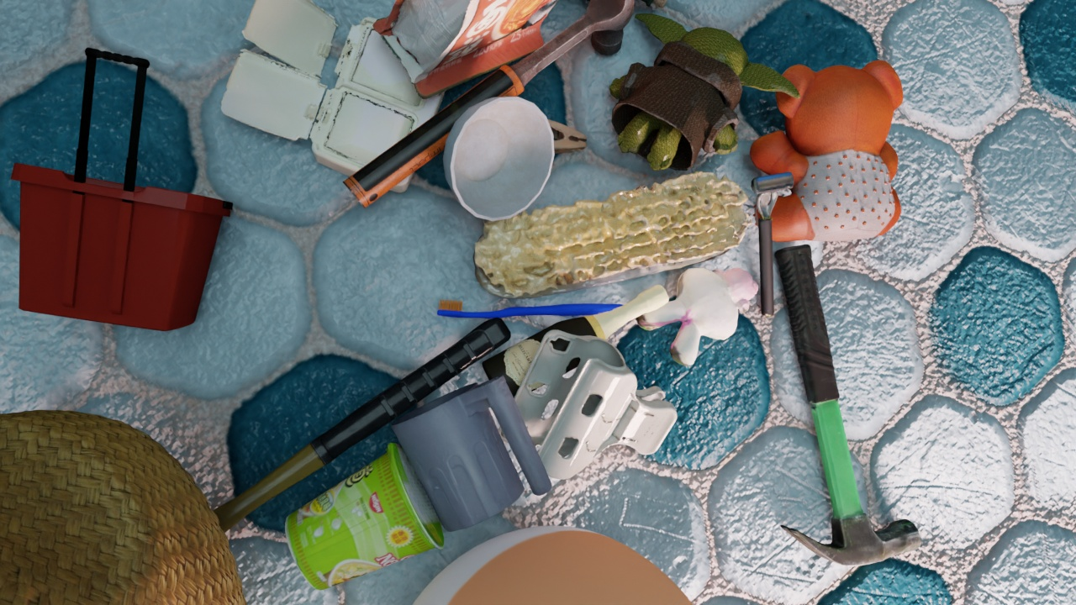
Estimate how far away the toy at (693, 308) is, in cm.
75.0
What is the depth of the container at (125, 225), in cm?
62.5
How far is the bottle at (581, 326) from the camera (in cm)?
71.5
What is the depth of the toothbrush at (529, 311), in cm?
73.1
